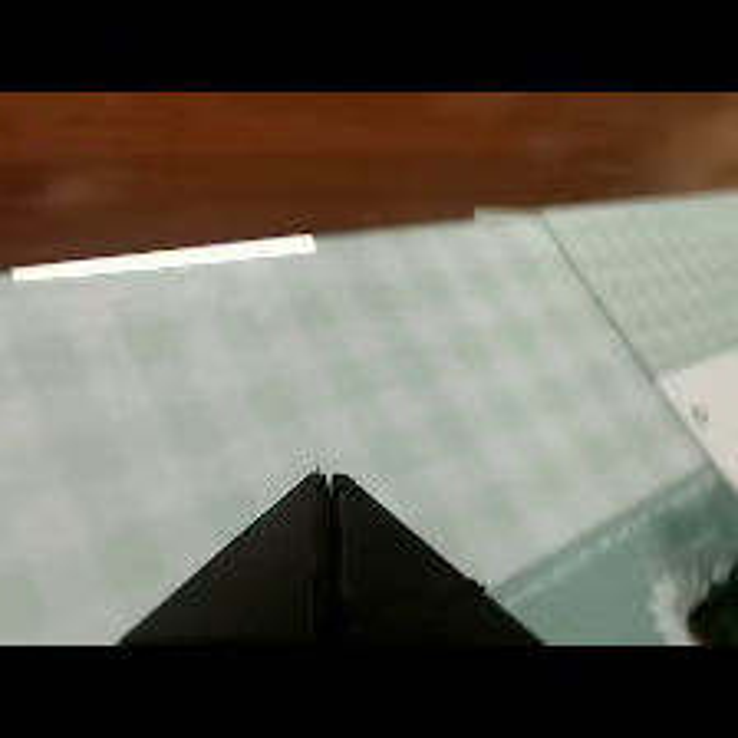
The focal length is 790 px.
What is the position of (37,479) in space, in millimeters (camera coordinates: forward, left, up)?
(466, 180, -58)

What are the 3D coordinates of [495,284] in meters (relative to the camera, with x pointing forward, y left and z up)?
(0.705, -0.135, 0.086)

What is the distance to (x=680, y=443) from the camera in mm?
708

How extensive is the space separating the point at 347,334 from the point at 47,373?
0.217 m

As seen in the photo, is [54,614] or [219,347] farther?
[219,347]

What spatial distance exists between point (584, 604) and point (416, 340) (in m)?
0.232

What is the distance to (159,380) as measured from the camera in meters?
0.529

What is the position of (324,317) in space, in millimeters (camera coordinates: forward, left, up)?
(600, 15, 48)

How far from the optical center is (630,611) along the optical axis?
584mm

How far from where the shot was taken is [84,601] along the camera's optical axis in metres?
0.446

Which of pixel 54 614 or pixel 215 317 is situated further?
pixel 215 317

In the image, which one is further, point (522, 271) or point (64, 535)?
point (522, 271)

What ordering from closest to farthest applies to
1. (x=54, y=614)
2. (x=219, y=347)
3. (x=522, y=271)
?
(x=54, y=614) → (x=219, y=347) → (x=522, y=271)

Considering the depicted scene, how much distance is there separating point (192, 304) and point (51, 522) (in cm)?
18.7

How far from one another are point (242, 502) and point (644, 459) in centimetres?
36.0

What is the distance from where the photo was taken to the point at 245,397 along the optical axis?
548mm

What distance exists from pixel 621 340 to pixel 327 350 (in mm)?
318

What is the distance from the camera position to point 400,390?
23.41 inches

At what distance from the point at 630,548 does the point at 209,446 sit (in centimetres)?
33.7

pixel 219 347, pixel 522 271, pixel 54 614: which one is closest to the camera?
pixel 54 614

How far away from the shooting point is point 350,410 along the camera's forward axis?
0.565 meters

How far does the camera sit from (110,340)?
1.737 ft

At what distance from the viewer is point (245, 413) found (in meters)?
0.543
